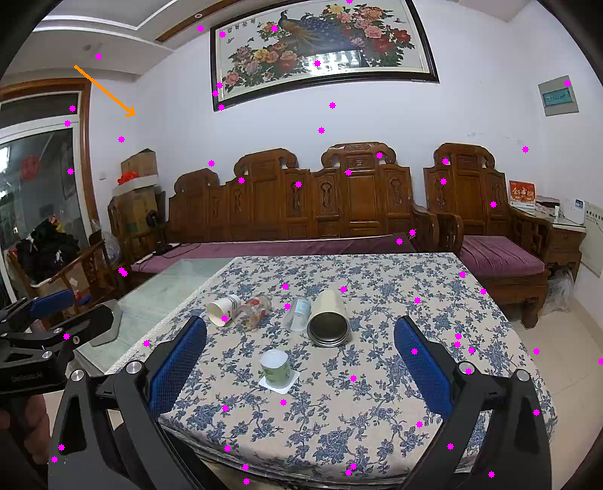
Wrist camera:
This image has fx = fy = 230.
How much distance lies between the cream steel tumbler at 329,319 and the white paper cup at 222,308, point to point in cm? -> 27.3
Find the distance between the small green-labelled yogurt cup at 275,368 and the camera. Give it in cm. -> 35.9
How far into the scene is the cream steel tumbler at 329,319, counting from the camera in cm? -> 49.4
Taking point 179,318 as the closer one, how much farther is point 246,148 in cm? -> 105.1
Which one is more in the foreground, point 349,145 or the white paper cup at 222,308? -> white paper cup at 222,308
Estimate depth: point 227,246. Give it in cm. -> 167.3
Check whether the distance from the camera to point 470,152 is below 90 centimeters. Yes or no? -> no
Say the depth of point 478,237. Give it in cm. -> 119.7
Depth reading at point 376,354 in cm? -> 42.6
